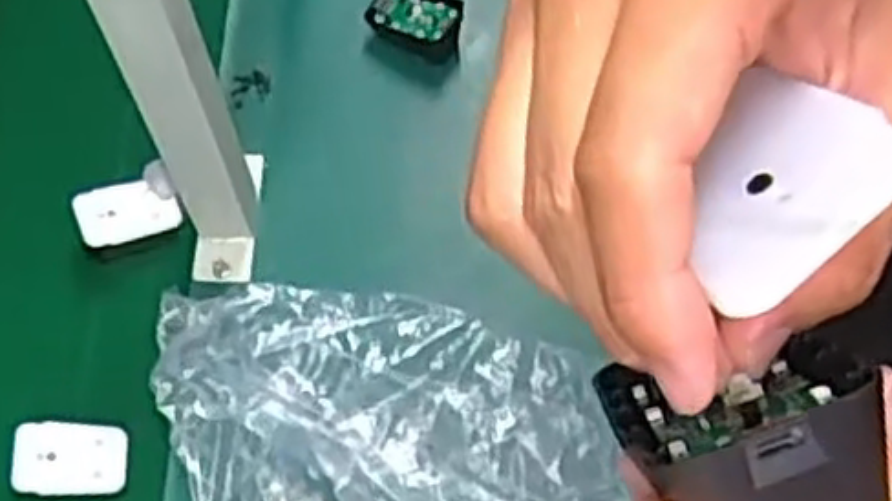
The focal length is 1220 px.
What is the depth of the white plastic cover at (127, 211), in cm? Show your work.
Endpoints: (76, 226), (178, 201)
Physical size ≈ 7.2 cm
Apparent size = sqrt((178 - 76)^2 + (226 - 201)^2) = 105 px
Depth = focal length * physical size / apparent size = 1220 * 7.2 / 105 = 83.7 cm
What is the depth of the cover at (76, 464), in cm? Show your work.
Endpoints: (11, 459), (128, 459)
Physical size ≈ 7.3 cm
Apparent size = 128 - 11 = 117 px
Depth = focal length * physical size / apparent size = 1220 * 7.3 / 117 = 76.1 cm
